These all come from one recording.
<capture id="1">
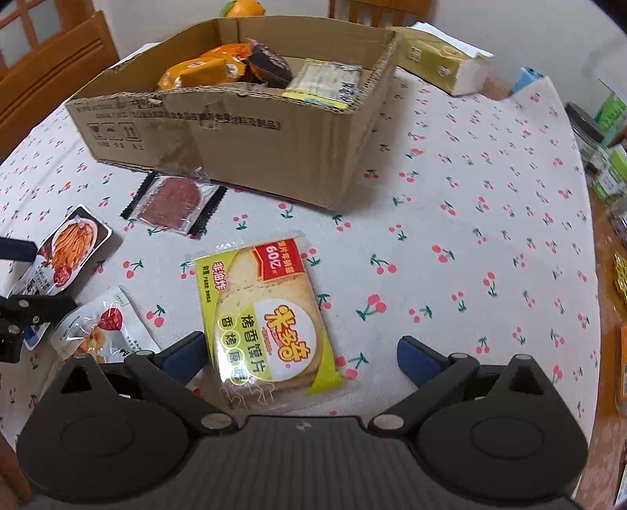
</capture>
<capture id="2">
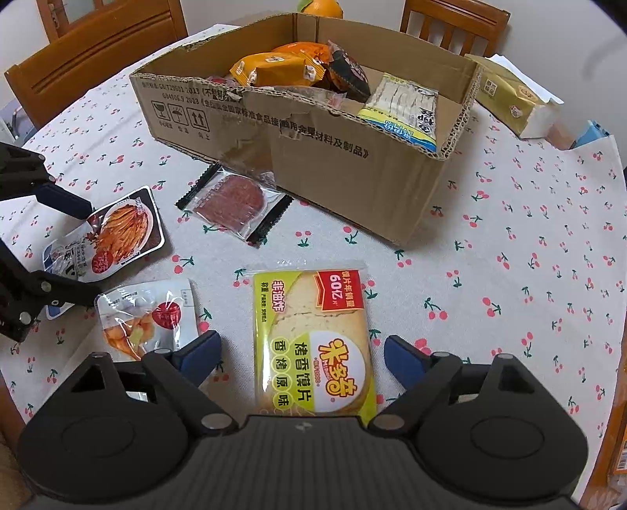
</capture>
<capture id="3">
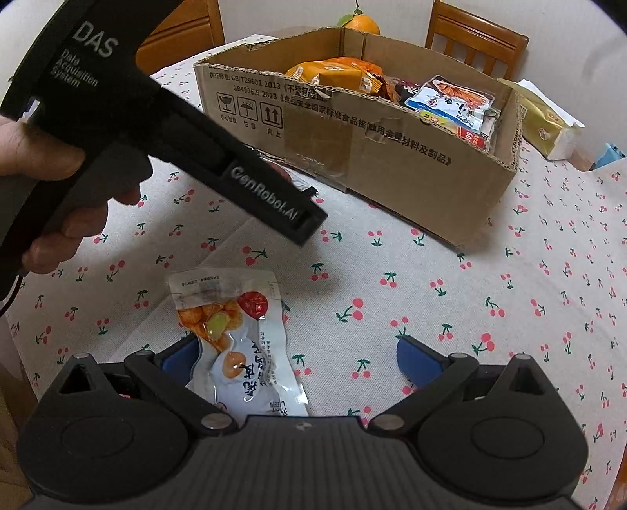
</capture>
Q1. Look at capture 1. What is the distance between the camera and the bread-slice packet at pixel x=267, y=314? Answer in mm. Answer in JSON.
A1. {"result_mm": 140}

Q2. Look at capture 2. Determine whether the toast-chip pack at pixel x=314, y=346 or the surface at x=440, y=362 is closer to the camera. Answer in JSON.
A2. {"result": "surface at x=440, y=362"}

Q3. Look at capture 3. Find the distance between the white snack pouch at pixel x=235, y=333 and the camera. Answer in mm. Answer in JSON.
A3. {"result_mm": 140}

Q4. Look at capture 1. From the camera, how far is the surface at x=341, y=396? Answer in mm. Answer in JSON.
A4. {"result_mm": 140}

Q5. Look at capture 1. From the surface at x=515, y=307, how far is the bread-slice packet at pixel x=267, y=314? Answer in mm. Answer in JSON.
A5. {"result_mm": 167}

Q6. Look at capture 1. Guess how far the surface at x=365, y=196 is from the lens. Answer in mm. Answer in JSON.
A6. {"result_mm": 203}

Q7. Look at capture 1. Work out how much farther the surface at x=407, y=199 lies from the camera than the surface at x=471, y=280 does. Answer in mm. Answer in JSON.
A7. {"result_mm": 31}

